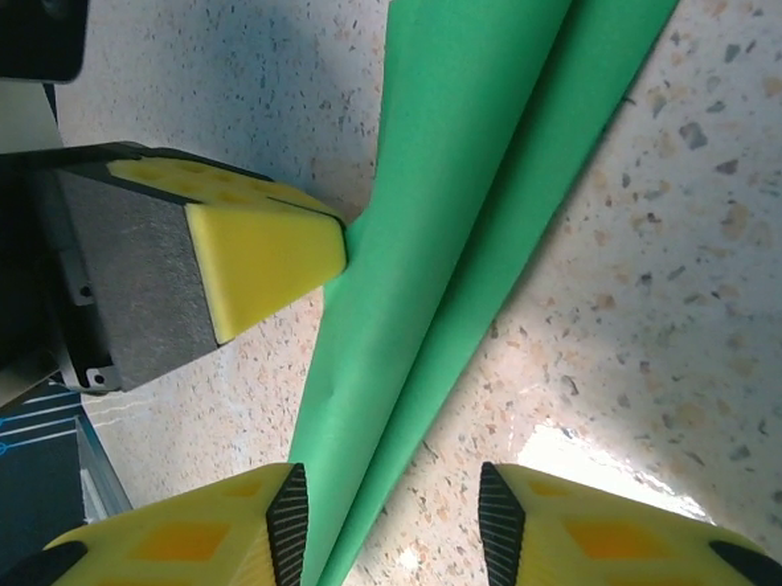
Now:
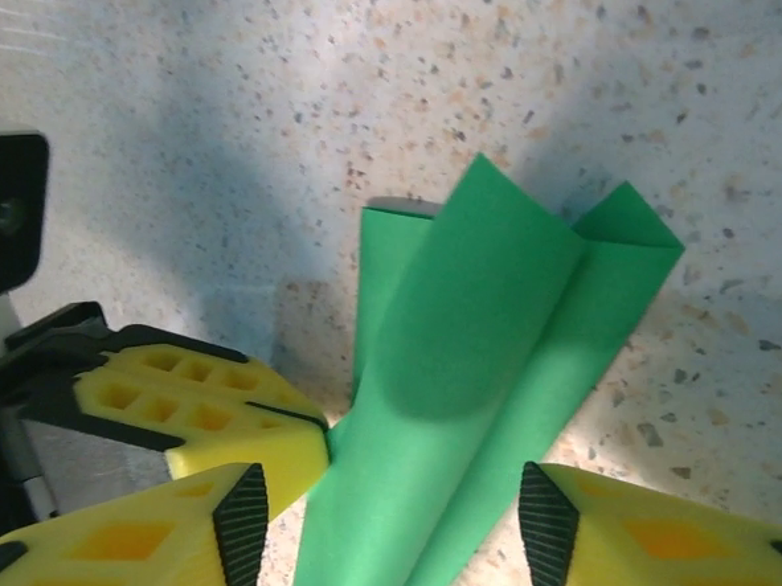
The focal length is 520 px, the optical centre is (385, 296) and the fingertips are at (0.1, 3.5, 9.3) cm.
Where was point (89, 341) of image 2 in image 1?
[126, 148]
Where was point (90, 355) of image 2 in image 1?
[126, 153]
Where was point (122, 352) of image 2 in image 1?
[155, 158]
